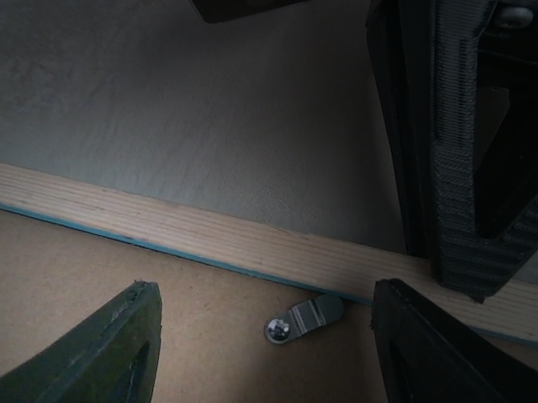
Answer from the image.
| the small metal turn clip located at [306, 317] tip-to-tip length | 0.025 meters. |
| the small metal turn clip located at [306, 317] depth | 0.111 meters. |
